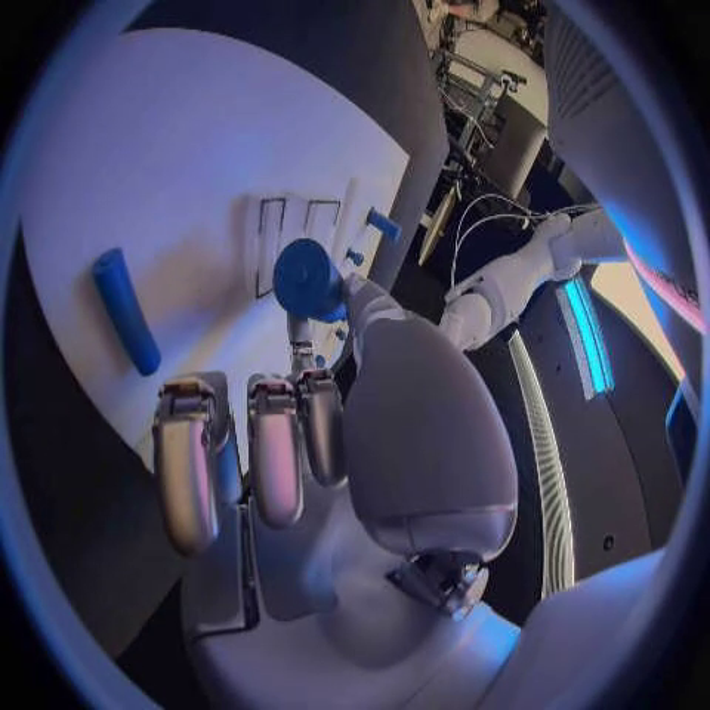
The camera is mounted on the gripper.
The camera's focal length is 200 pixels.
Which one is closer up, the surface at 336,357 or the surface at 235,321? The surface at 235,321.
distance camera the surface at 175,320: 8.7 cm.
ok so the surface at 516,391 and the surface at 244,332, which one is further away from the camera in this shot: The surface at 516,391.
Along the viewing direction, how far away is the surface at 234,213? 9.2 cm.
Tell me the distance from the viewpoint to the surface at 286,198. 10.7 cm.
